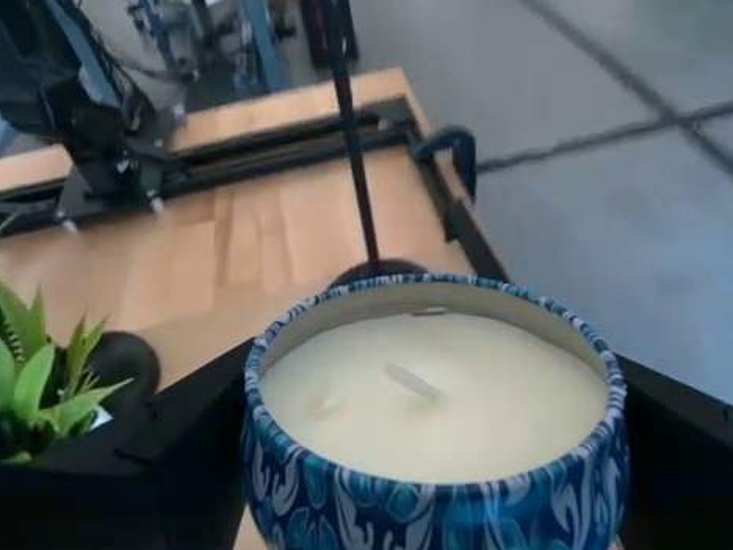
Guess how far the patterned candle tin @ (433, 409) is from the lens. about 0.081m
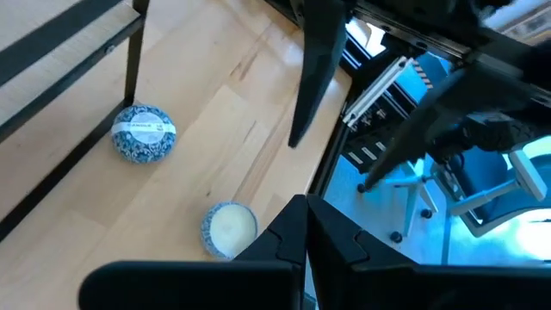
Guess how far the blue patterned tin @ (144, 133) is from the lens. about 0.279m
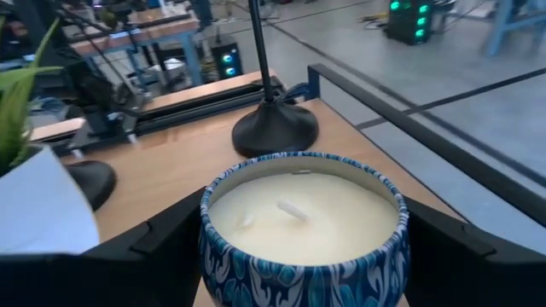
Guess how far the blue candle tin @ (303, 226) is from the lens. about 0.082m
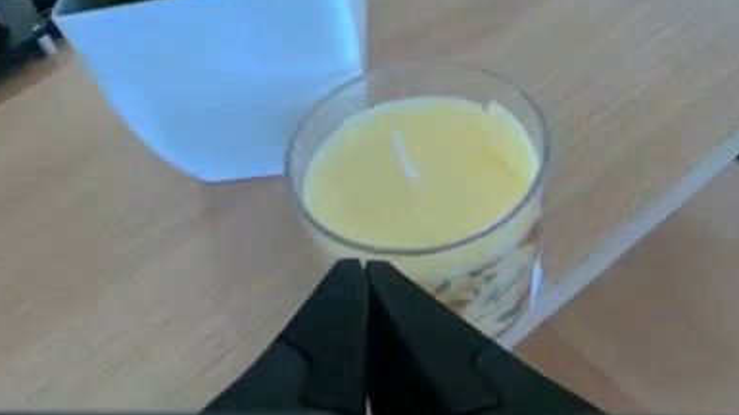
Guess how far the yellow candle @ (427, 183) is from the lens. about 0.131m
